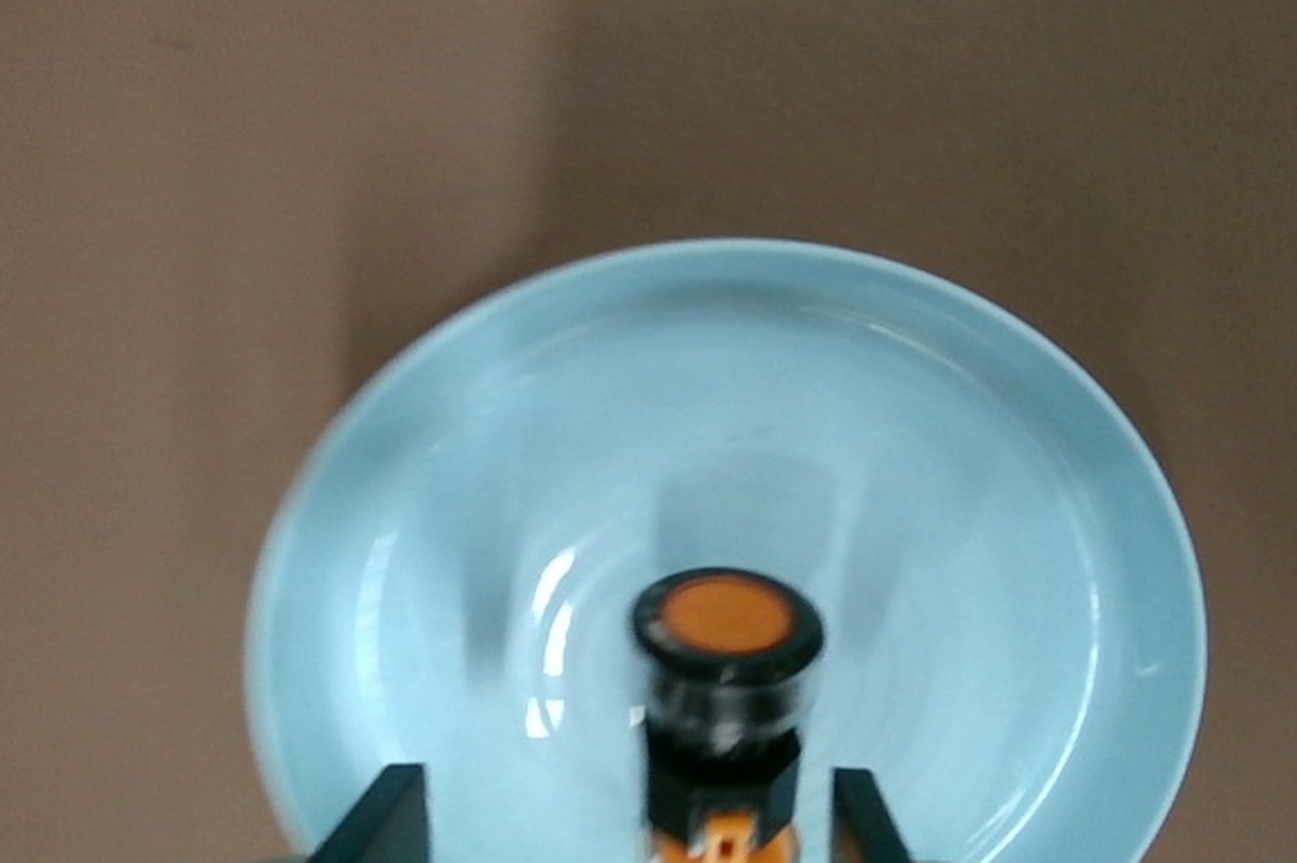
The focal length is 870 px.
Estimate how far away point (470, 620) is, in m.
0.18
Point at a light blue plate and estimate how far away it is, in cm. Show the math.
Pixel: (826, 421)
Edge pixels: (271, 787), (1162, 476)
Size in the image = sqrt((1162 - 271)**2 + (787 - 476)**2) = 944 px
Actual size ~ 18.2 cm
Depth = focal length * actual size / size in the image = 870 * 18.2 / 944 = 16.8 cm
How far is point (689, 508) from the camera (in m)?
0.17
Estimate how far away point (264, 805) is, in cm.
20.1
